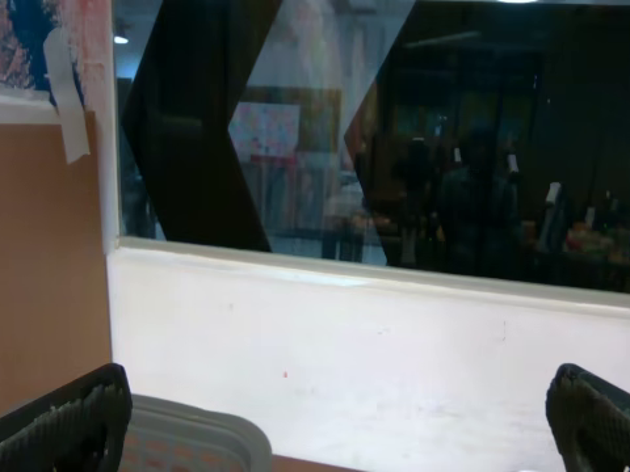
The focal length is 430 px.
(1) Check whether the distance from the camera to the surface at (246, 352) exceeds 0.52 meters. Reply YES or NO.
Solution: YES
(2) Check whether the distance from the camera to the surface at (215, 437) exceeds 1 meter. Reply YES or NO.
Solution: NO
(3) Check whether the distance from the camera to the surface at (22, 220) exceeds 1.1 meters. Reply YES or NO.
Solution: NO
(4) Check whether the distance from the camera to the surface at (46, 152) exceeds 1 meter. Reply YES or NO.
Solution: NO
(5) Check whether the distance from the camera to the surface at (603, 64) exceeds 1 meter. Reply YES or NO.
Solution: NO
